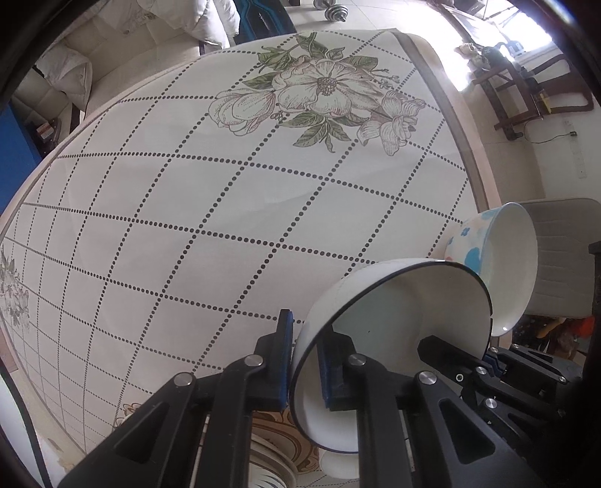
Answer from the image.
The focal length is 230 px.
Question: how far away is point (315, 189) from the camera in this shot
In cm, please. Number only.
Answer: 16.8

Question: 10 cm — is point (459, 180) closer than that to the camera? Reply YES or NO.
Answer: NO

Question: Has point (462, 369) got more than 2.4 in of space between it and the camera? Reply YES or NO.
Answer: YES

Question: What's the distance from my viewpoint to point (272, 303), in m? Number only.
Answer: 0.173

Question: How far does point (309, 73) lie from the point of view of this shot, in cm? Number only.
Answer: 15.5

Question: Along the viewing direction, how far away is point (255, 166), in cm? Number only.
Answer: 16.0

